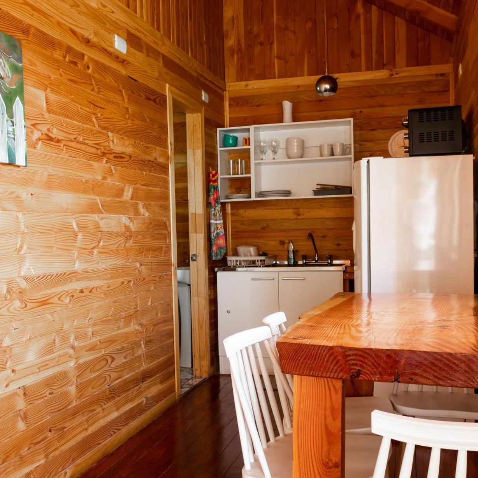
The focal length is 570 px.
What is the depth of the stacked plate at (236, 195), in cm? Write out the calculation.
Opposite edges: (225, 196), (250, 195)
Real span ≈ 23.1 cm
Apparent span = sqrt((250 - 225)^2 + (196 - 195)^2) = 25 px
Depth = focal length * real span / apparent span = 570 * 23.1 / 25 = 526.7 cm
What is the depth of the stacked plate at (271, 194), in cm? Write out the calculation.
Opposite edges: (256, 194), (291, 193)
Real span ≈ 31.4 cm
Apparent span = sqrt((291 - 256)^2 + (194 - 193)^2) = 35 px
Depth = focal length * real span / apparent span = 570 * 31.4 / 35 = 511.4 cm
